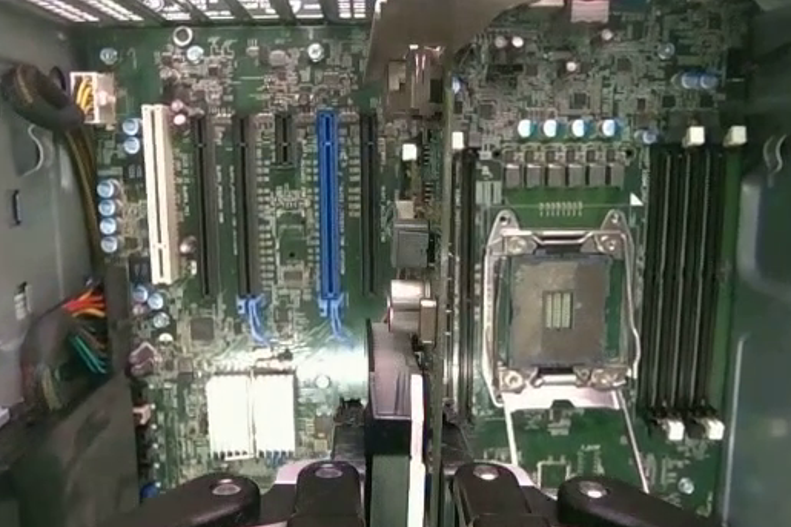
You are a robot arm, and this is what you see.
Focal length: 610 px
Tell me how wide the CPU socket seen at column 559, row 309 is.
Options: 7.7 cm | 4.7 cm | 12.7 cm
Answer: 7.7 cm
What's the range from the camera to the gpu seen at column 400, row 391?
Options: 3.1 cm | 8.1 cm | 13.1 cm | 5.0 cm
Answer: 13.1 cm
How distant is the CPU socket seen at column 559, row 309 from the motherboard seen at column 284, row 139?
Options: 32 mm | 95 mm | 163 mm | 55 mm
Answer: 163 mm
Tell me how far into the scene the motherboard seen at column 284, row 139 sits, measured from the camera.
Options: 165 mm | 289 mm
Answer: 289 mm
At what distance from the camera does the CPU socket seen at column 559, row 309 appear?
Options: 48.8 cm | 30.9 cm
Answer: 30.9 cm
